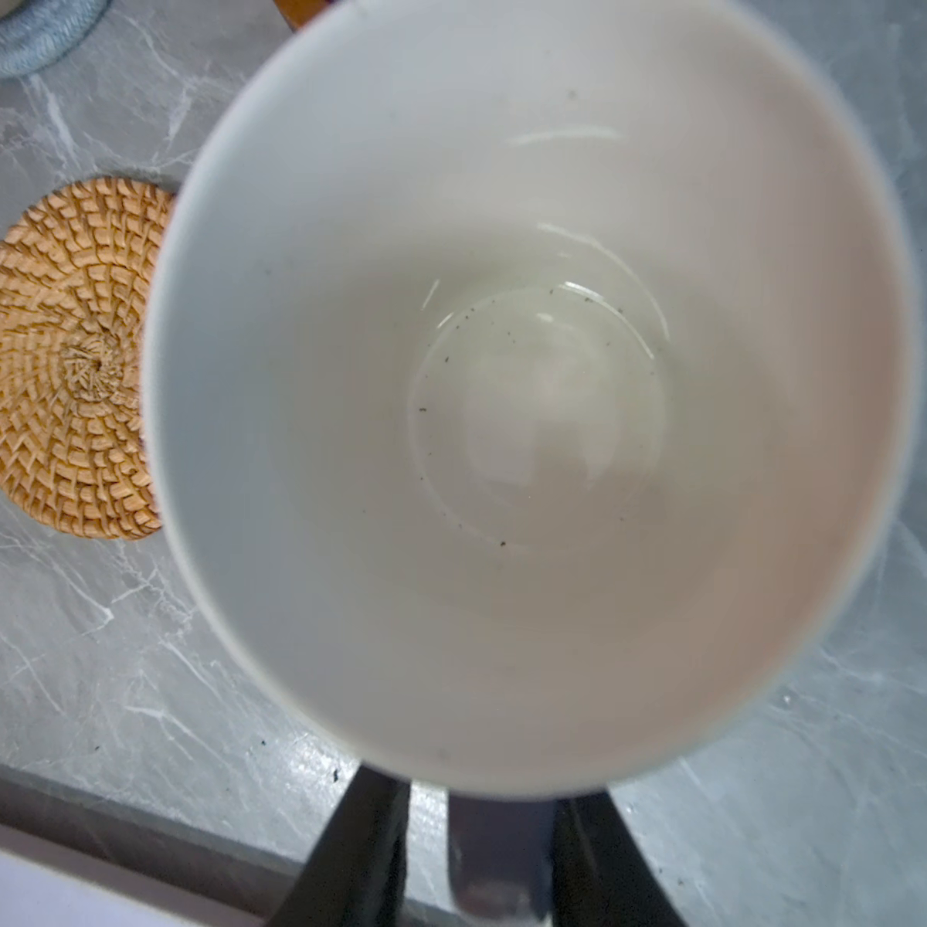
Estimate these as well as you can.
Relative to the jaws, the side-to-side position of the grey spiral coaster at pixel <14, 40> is 6.1 inches left.
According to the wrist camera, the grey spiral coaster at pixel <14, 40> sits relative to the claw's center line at 4.9 inches up.
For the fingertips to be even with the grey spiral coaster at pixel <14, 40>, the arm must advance 5.8 inches.
